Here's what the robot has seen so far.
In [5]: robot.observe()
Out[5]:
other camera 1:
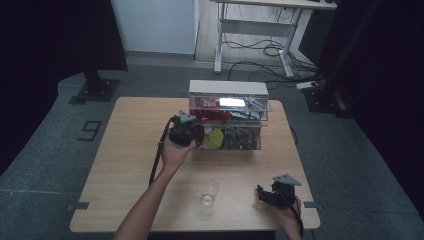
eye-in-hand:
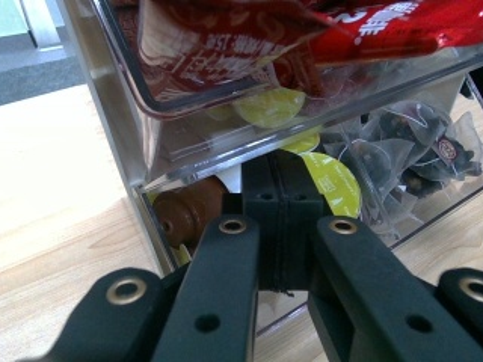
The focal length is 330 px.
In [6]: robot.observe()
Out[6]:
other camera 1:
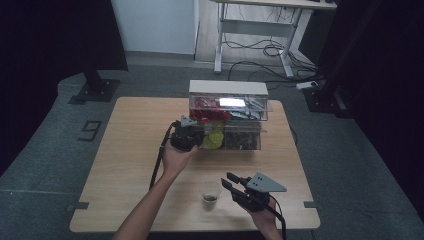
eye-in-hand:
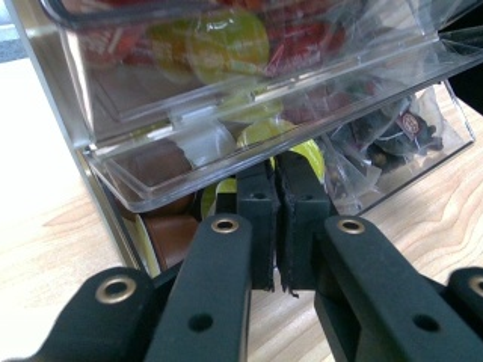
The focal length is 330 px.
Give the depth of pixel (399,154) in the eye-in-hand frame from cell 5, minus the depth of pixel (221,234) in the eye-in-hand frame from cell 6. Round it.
16 centimetres
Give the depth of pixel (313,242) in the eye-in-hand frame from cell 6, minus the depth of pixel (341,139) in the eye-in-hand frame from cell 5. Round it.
-13 centimetres
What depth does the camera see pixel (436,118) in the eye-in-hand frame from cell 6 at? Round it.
26 centimetres
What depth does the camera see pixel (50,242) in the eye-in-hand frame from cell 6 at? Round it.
24 centimetres
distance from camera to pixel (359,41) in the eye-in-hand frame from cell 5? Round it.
6 centimetres
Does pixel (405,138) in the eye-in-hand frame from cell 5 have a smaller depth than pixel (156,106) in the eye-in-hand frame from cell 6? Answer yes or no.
No
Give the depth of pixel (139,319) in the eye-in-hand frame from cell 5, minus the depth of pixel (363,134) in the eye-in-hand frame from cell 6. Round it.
-18 centimetres
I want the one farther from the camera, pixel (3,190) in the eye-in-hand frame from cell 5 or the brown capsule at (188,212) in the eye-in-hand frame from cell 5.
Pixel (3,190) in the eye-in-hand frame from cell 5
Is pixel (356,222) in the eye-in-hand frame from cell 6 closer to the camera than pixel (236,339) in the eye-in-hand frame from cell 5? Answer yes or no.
No
